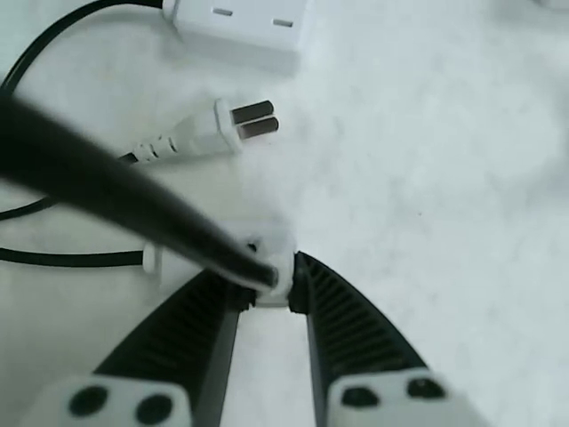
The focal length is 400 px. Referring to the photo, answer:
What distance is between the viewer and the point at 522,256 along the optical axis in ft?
0.498

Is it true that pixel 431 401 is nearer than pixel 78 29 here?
Yes

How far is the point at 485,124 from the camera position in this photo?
0.509 ft

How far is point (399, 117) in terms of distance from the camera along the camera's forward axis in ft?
0.515

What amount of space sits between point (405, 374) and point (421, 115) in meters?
0.107

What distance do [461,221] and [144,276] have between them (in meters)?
0.124

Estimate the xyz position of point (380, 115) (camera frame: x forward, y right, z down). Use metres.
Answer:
(0.158, 0.039, -0.036)

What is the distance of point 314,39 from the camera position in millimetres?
161

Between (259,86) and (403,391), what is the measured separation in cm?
12.2

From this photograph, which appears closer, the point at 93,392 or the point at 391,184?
the point at 93,392

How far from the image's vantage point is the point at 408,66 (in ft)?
0.518

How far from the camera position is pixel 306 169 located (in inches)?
6.22

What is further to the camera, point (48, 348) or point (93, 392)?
point (48, 348)

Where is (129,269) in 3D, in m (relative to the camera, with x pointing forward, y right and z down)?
(0.158, -0.059, 0.024)

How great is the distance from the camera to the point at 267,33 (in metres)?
0.138

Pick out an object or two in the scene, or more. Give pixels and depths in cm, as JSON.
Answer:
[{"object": "white outlet socket", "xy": [242, 18], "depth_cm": 13.9}, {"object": "white two-prong plug", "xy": [203, 133], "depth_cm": 14.7}]

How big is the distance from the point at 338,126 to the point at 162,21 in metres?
0.082

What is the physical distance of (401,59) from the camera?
0.158m
